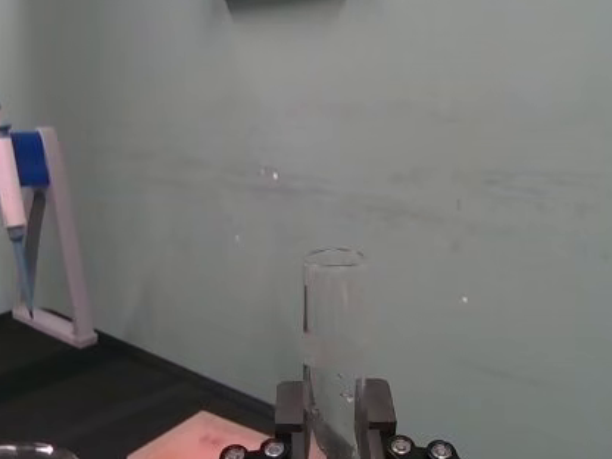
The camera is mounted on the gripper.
Say the depth of the point at x=114, y=417. Reply in plain English. 22.8 inches or so.
Say the depth of the point at x=584, y=22. Reply in plain English. 24.5 inches or so.
Say the depth of the point at x=289, y=71. Reply in plain English. 34.3 inches or so.
Say the depth of the point at x=433, y=2. Reply in plain English. 28.3 inches or so.
Say the depth of the point at x=12, y=436. Reply in plain English. 21.5 inches or so.
